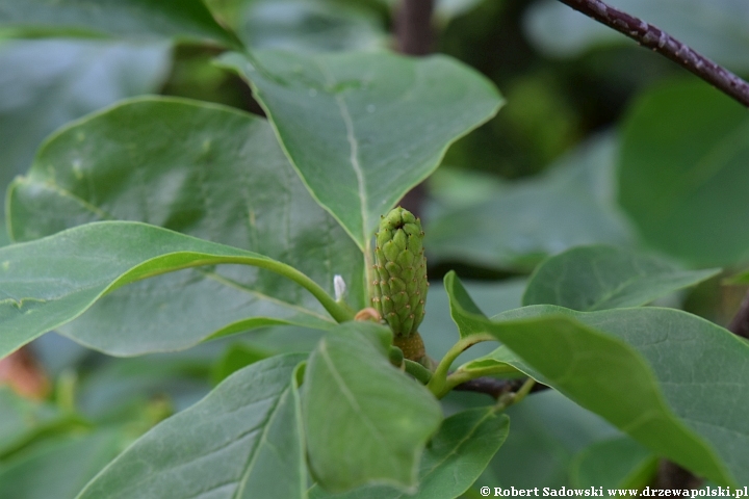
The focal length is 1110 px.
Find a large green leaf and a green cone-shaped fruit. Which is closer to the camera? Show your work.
Large green leaf: pixel (192, 201), depth ≈ 40.3 cm
Green cone-shaped fruit: pixel (399, 272), depth ≈ 33.0 cm
Compare the depths: 33.0 < 40.3
Closer: green cone-shaped fruit
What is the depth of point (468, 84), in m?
0.448
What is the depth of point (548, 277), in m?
0.391
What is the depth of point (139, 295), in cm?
38.9
